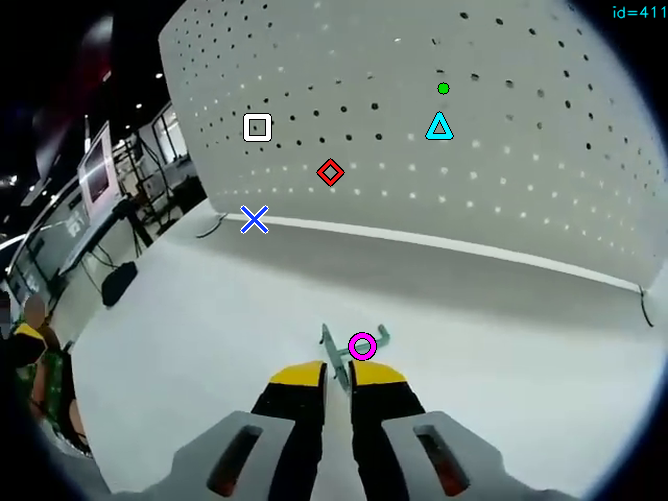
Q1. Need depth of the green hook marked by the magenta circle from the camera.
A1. In this image, the depth of the green hook marked by the magenta circle is roughly 14 centimetres.

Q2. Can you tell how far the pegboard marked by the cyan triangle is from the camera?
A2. In camera coordinates, the pegboard marked by the cyan triangle has a depth of 13 centimetres.

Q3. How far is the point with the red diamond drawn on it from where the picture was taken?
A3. The point with the red diamond drawn on it has a depth from the camera of 20 centimetres.

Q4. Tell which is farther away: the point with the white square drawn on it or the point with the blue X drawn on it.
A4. From the camera's viewpoint, the farther of the point with the white square drawn on it and the point with the blue X drawn on it is the point with the blue X drawn on it.

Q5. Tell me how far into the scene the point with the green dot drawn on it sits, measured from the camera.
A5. The point with the green dot drawn on it is at a depth of 10 centimetres.

